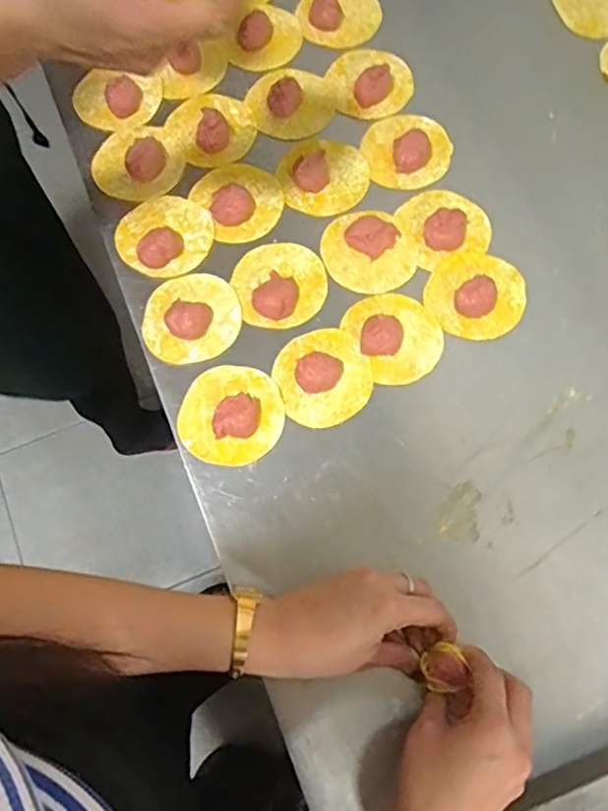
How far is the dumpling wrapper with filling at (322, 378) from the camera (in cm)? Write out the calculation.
Edge pixels: (305, 333), (340, 424)
Real size ≈ 8.1 cm
Size in pixels = √((340 - 305)² + (424 - 333)²) = 97 px
Focal length ≈ 630 px
Depth = focal length × real size / size in pixels = 630 × 8.1 / 97 = 52.6 cm
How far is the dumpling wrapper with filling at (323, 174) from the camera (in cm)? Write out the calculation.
Edge pixels: (275, 176), (369, 176)
Real size ≈ 8.6 cm
Size in pixels = 369 - 275 = 94 px
Depth = focal length × real size / size in pixels = 630 × 8.6 / 94 = 57.6 cm
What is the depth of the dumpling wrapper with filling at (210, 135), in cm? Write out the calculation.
Edge pixels: (181, 148), (247, 112)
Real size ≈ 7.0 cm
Size in pixels = √((247 - 181)² + (148 - 112)²) = 75 px
Depth = focal length × real size / size in pixels = 630 × 7.0 / 75 = 58.8 cm
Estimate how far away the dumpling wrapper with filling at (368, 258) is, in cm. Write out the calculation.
Edge pixels: (319, 252), (416, 252)
Real size ≈ 8.6 cm
Size in pixels = 416 - 319 = 97 px
Depth = focal length × real size / size in pixels = 630 × 8.6 / 97 = 55.9 cm
